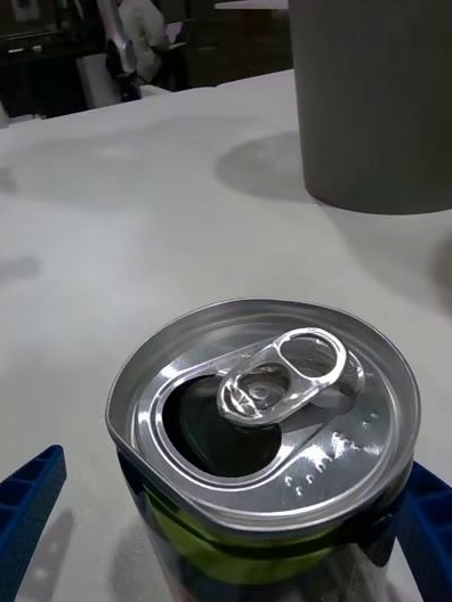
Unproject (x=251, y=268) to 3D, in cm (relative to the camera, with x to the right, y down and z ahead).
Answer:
(1.7, -2.2, 31.0)

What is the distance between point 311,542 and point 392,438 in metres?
0.019

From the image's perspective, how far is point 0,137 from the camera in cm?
71.3

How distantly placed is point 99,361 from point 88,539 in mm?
101

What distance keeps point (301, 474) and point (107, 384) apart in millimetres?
176

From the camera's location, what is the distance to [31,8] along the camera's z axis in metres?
3.482

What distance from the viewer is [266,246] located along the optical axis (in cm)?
33.6

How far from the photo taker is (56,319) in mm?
277

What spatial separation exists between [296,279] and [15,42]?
236.4 centimetres

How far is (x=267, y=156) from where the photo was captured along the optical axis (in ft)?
1.664

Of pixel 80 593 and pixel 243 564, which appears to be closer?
pixel 243 564

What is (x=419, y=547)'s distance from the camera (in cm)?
10.2

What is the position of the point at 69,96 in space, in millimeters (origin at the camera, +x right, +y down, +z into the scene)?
(-747, -974, 2155)

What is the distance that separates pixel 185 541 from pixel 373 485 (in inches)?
1.12

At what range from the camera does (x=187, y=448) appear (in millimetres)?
69

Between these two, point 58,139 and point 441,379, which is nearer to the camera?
point 441,379

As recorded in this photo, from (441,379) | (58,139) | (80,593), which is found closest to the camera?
(80,593)

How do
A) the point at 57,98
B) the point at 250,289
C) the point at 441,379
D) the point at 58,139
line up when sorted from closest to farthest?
the point at 441,379 → the point at 250,289 → the point at 58,139 → the point at 57,98

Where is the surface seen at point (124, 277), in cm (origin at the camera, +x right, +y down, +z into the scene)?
(-7.1, -1.6, 31.5)

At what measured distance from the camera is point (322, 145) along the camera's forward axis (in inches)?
14.21

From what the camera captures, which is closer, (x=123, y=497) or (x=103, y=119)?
(x=123, y=497)

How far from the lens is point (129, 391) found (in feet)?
0.255

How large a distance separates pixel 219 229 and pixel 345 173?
0.107m
